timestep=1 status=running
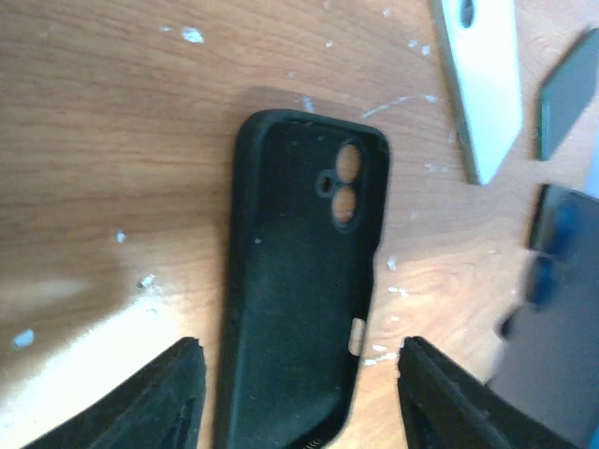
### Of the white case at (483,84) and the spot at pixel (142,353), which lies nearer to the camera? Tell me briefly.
The spot at pixel (142,353).

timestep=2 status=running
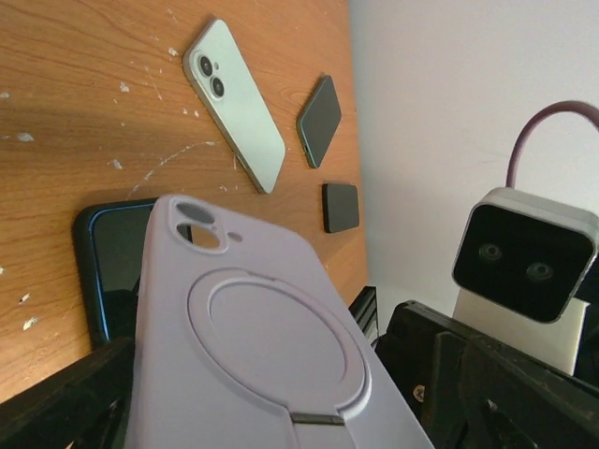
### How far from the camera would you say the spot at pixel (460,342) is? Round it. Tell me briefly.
6 inches or so.

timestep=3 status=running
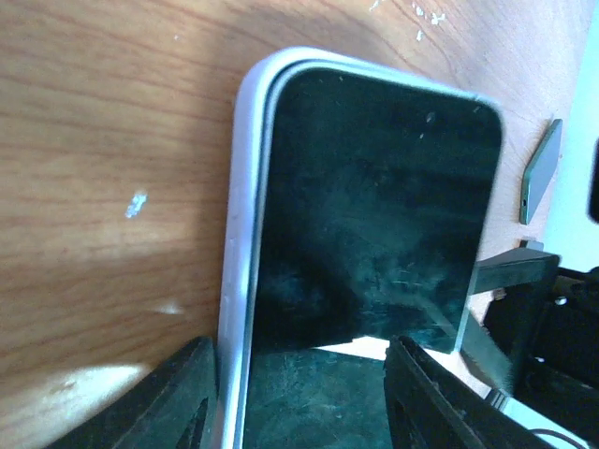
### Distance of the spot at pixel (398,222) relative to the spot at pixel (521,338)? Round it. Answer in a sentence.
They're about 4 inches apart.

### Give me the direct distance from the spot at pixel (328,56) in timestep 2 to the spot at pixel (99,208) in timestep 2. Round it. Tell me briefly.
~18 inches

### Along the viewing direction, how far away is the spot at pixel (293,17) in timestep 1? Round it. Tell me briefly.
About 5 inches.

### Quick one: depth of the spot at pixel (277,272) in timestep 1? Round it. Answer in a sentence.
I'd say 5 inches.

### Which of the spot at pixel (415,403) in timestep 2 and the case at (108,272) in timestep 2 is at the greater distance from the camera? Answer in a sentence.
The case at (108,272) in timestep 2 lies farther out.

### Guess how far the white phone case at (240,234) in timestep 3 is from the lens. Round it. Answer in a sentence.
The camera is 3 inches from the white phone case at (240,234) in timestep 3.

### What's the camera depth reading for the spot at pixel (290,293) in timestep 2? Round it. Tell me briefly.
Around 5 inches.

